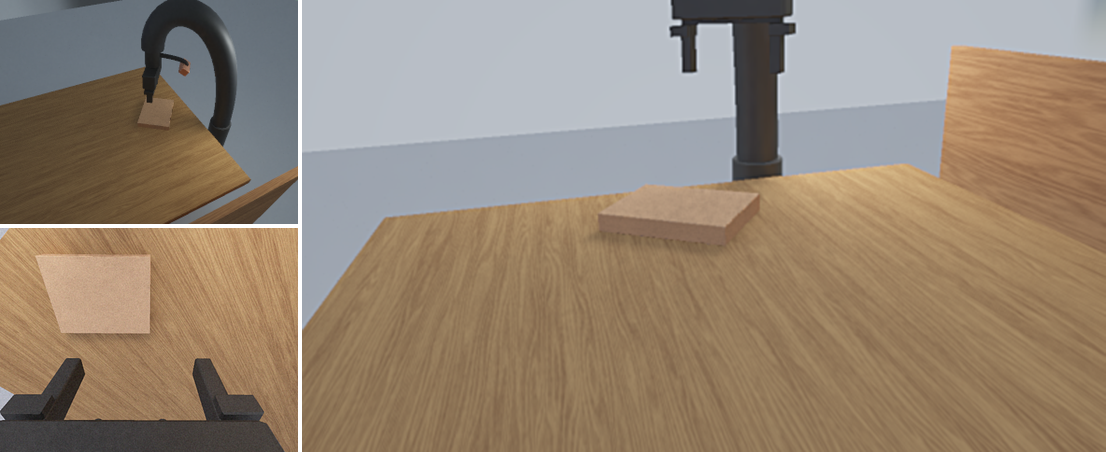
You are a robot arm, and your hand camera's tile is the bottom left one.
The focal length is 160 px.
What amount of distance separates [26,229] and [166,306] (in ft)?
0.858

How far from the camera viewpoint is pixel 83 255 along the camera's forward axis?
26.0 centimetres

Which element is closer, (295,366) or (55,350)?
(55,350)

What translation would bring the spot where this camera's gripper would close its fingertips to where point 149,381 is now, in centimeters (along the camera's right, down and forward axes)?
(1.0, 8.8, 29.8)

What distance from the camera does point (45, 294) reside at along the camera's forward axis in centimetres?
31.5

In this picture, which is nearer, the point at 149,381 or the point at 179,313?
the point at 179,313

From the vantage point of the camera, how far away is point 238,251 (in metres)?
0.275

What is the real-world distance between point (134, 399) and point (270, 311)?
40.7 cm

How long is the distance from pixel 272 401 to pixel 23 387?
2.383 feet

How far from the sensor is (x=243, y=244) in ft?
0.885

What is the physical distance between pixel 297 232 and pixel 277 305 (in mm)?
124

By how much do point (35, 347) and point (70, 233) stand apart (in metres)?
0.266

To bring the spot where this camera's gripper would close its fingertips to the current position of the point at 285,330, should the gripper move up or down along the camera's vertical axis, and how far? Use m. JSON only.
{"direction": "up", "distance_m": 0.045}

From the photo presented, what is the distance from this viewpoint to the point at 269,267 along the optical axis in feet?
0.948

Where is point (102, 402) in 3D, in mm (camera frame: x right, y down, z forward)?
(-142, 188, 497)

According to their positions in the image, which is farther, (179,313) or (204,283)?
(179,313)

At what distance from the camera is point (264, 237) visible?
0.867 ft

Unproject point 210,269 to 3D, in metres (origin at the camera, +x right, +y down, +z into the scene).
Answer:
(0.110, -0.124, 0.291)

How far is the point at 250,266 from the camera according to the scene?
0.288m

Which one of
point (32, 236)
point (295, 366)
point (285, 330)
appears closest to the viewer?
point (32, 236)

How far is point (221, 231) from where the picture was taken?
0.853ft

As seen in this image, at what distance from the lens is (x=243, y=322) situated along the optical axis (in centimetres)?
34.8

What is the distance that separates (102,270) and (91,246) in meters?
0.045

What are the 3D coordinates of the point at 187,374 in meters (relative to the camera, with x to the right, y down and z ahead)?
(0.101, 0.092, 0.434)

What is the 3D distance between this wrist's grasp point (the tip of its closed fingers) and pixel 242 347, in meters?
0.329

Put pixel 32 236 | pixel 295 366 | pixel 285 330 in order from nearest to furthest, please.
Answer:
pixel 32 236 → pixel 285 330 → pixel 295 366

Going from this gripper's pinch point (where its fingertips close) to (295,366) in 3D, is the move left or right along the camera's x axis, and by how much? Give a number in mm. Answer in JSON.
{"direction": "right", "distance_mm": 384}
